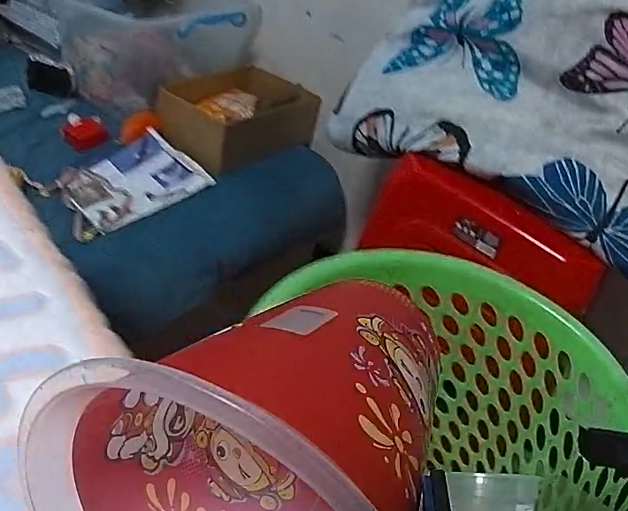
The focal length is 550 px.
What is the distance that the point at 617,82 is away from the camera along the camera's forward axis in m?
0.530

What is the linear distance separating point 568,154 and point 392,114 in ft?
0.767

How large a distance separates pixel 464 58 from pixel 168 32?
1.853ft

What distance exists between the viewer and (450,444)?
44.5 cm

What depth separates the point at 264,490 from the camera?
13.2 centimetres

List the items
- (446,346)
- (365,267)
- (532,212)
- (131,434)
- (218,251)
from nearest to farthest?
1. (131,434)
2. (365,267)
3. (446,346)
4. (532,212)
5. (218,251)

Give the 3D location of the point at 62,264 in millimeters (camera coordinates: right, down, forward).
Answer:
(-160, 0, 320)

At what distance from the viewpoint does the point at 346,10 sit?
0.967 metres

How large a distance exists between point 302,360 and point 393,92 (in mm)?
652

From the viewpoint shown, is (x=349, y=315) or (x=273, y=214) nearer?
(x=349, y=315)

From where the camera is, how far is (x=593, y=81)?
545 mm

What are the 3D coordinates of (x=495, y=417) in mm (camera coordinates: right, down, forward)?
(147, 130, 411)

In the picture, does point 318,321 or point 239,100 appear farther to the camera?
point 239,100

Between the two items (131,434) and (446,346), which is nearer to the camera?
(131,434)

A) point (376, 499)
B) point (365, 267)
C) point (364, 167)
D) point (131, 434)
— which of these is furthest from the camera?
point (364, 167)

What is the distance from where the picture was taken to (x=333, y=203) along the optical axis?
1062 millimetres

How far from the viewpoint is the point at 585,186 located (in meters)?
0.539

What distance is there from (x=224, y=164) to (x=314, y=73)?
0.280 m

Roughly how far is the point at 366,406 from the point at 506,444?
14.18 inches

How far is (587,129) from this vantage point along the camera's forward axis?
0.552 metres

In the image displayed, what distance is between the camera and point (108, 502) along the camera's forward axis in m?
0.120

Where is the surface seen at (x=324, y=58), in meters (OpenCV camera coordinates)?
(0.009, -0.397, 1.044)

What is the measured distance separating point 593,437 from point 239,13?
1019mm
